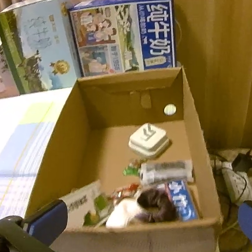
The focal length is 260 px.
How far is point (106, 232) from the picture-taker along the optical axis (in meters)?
0.243

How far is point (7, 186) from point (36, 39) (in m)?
0.404

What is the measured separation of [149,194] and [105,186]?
13.7 centimetres

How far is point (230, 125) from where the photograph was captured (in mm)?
966

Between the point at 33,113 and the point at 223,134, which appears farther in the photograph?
the point at 223,134

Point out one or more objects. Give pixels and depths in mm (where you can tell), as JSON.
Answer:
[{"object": "white charger", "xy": [149, 140], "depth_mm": 490}, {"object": "cardboard box", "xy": [199, 121]}]

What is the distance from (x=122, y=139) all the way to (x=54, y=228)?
0.442 metres

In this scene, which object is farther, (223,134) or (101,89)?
(223,134)

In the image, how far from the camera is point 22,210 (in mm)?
445

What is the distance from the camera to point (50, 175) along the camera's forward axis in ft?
1.170

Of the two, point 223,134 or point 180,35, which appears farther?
point 223,134

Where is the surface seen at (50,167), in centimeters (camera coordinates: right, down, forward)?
(-10.8, 5.8, 35.7)

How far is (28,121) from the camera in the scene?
26.38 inches

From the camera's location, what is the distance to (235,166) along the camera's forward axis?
2.546 ft

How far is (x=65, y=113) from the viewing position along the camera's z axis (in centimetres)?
44.2

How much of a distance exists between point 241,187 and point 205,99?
34.2 cm

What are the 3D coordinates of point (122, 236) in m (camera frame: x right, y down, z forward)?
(-0.005, 0.111, 0.246)

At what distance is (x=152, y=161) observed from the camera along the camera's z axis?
0.487 metres
